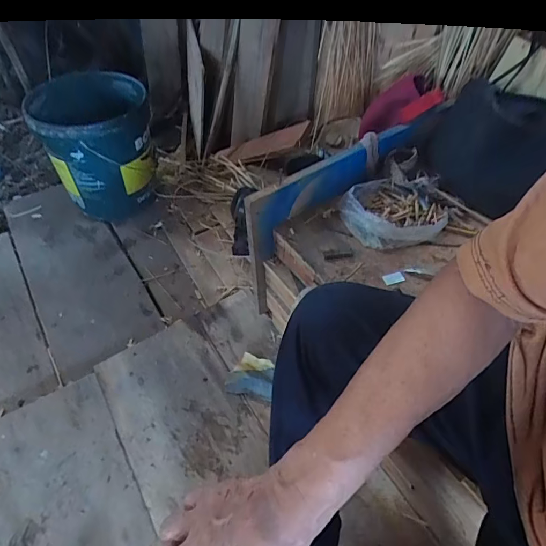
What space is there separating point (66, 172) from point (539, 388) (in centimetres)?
116.9

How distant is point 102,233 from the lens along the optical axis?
123.1 cm

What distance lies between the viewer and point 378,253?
28.22 inches

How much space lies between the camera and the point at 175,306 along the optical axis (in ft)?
3.453

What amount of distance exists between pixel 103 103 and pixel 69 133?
13.07 inches

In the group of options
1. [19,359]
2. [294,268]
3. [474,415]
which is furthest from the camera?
[19,359]

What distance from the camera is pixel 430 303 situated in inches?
12.80

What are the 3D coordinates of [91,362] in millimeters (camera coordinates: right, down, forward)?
(-412, 204, 957)

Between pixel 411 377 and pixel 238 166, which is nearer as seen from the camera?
pixel 411 377

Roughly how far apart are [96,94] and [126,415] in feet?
3.131

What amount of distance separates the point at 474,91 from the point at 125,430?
3.110 feet

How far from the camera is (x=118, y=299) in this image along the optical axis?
1.062m

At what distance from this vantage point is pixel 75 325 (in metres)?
1.012

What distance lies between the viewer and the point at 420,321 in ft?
1.055

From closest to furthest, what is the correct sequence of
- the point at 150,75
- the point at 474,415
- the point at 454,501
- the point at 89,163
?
1. the point at 474,415
2. the point at 454,501
3. the point at 89,163
4. the point at 150,75

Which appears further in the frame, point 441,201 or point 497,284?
point 441,201

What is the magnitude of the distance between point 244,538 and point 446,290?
0.233m

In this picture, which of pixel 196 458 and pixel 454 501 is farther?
pixel 196 458

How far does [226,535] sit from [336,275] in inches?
17.85

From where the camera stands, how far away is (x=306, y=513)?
0.301 m

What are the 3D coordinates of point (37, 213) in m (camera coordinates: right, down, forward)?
(-0.719, -0.183, 1.290)

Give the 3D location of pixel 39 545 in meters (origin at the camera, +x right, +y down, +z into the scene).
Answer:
(-0.392, 0.459, 0.710)

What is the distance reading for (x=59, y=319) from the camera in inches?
40.44
